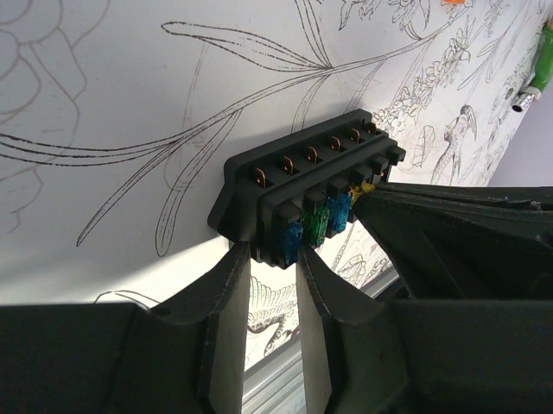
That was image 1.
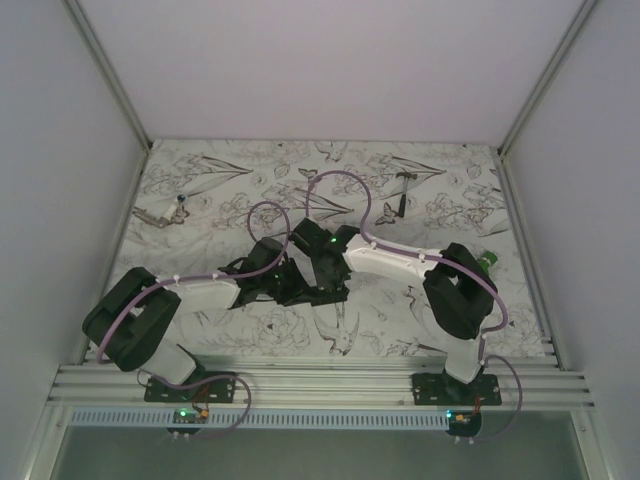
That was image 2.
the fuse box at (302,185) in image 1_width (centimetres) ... 5
